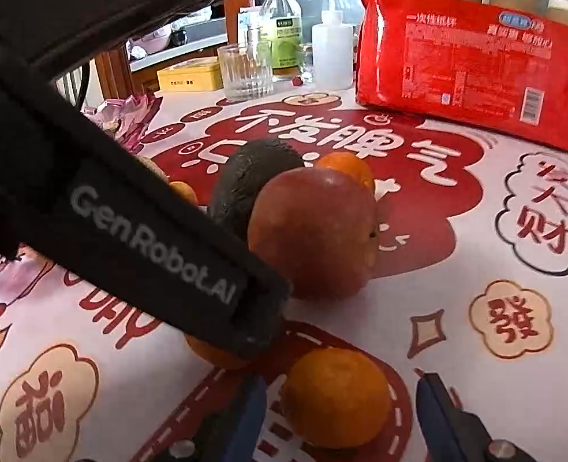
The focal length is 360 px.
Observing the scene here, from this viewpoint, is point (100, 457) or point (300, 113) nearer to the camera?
point (100, 457)

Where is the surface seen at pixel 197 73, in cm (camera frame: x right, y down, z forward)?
(-17.0, -29.7, 60.6)

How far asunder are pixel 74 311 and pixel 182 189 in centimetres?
11.3

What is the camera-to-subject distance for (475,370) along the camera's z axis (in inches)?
5.35

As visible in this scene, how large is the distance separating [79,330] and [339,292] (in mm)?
161

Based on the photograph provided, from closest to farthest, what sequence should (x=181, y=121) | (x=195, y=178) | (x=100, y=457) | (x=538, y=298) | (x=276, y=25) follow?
(x=100, y=457)
(x=538, y=298)
(x=195, y=178)
(x=181, y=121)
(x=276, y=25)

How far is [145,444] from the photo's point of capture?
0.423 ft

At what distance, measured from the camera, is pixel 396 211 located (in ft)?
0.791

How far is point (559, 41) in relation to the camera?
25.4 centimetres

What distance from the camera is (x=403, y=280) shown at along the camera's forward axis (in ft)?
0.616

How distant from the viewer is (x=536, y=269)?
0.179 metres

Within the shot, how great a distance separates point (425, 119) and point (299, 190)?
308 mm

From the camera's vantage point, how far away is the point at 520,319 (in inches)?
6.03

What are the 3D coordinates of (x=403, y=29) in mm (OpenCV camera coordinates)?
(123, -237, 342)

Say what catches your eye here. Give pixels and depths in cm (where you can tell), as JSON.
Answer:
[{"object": "apple", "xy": [317, 232], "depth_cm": 14.5}, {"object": "glass", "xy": [245, 73]}]

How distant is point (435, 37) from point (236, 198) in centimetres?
30.4

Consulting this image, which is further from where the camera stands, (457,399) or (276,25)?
(276,25)

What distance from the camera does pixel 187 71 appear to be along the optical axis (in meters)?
0.619
